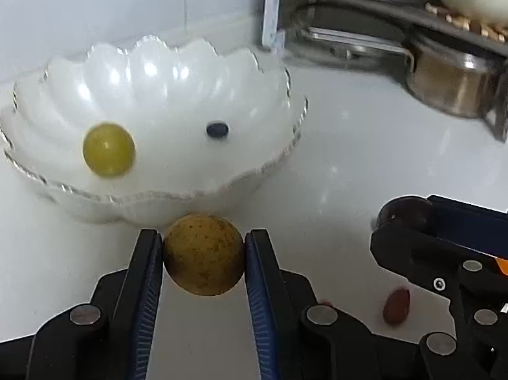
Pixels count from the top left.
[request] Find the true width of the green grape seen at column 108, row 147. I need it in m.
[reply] 0.047 m.
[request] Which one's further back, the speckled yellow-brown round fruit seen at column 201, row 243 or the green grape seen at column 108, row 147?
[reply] The green grape.
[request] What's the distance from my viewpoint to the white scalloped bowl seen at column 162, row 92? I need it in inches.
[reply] 18.6 in.
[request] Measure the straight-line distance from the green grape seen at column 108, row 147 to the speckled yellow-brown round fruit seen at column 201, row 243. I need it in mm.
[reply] 241 mm.
